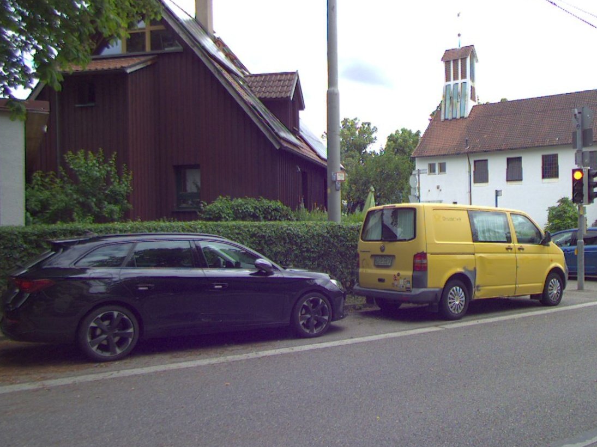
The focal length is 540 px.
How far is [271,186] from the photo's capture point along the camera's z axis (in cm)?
1609

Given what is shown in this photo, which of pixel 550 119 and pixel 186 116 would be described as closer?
pixel 186 116

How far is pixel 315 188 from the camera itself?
20.8 m

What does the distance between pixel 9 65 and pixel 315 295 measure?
19.1 feet

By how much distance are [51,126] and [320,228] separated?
10014 mm

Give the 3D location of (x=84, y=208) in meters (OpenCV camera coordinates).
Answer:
(-5.69, -0.39, 14.95)

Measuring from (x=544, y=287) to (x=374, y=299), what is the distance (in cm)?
354

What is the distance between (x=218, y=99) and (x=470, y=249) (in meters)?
10.0

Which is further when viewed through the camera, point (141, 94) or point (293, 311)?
point (141, 94)

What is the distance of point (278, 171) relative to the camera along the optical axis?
16.4m

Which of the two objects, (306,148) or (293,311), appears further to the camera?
(306,148)

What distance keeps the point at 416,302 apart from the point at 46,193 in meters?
10.3

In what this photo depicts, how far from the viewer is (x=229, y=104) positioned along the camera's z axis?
647 inches

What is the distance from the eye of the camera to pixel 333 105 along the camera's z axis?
42.4 feet

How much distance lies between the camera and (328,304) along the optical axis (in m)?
7.66

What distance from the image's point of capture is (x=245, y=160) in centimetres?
1627

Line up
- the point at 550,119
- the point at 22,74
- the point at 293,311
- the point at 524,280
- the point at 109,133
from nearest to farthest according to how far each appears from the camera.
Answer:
the point at 293,311
the point at 22,74
the point at 524,280
the point at 109,133
the point at 550,119

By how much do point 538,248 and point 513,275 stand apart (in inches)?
41.4

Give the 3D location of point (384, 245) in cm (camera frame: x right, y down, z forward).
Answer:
(150, 36, 915)

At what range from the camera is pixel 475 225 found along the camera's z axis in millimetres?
9416

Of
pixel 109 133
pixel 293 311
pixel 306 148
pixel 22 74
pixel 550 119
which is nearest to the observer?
pixel 293 311

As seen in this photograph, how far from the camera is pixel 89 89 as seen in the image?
1791cm

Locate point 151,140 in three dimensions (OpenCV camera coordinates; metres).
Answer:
(-4.50, -2.46, 17.09)
